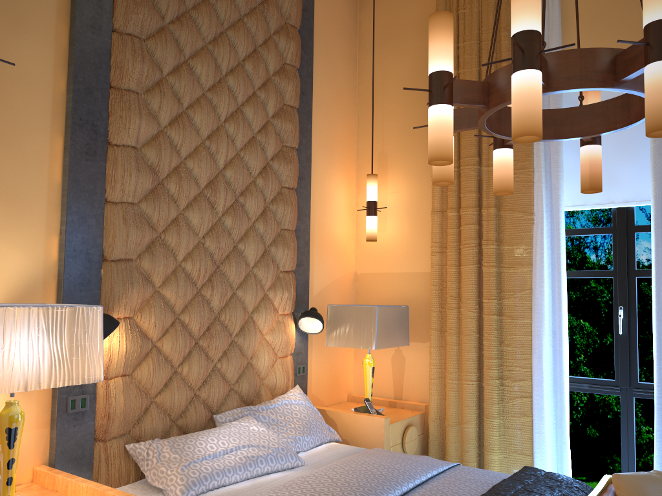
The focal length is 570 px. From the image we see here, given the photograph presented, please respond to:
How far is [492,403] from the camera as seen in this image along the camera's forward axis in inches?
152

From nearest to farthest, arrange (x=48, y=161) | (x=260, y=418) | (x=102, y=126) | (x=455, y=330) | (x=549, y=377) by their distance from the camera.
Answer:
1. (x=48, y=161)
2. (x=102, y=126)
3. (x=260, y=418)
4. (x=549, y=377)
5. (x=455, y=330)

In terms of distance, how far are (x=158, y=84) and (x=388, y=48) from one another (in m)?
2.34

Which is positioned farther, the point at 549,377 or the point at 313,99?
the point at 313,99

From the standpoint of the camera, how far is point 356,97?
4.93m

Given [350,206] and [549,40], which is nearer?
[549,40]

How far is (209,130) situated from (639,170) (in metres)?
2.83

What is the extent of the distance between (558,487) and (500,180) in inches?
58.5

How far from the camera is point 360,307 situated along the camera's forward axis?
3971 millimetres

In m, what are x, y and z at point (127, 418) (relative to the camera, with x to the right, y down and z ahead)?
(-1.02, 0.79, 2.87)

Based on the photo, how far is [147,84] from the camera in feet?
10.0

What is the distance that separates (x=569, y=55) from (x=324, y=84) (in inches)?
115

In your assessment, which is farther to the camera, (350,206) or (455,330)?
(350,206)

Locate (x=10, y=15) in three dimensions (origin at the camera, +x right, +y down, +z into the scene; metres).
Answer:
(-1.43, -1.09, 2.55)

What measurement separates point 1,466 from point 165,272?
4.11ft

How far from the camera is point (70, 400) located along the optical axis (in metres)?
2.66

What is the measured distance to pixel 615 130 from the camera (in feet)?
7.34

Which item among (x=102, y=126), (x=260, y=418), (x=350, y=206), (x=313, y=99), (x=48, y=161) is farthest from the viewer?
(x=350, y=206)

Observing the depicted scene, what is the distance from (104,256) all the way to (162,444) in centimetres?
99

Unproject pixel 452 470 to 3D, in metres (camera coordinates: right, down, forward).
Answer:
(0.67, 1.15, 3.14)

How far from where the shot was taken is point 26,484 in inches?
99.5

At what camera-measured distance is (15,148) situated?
2.55 m

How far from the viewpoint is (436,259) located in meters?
4.20
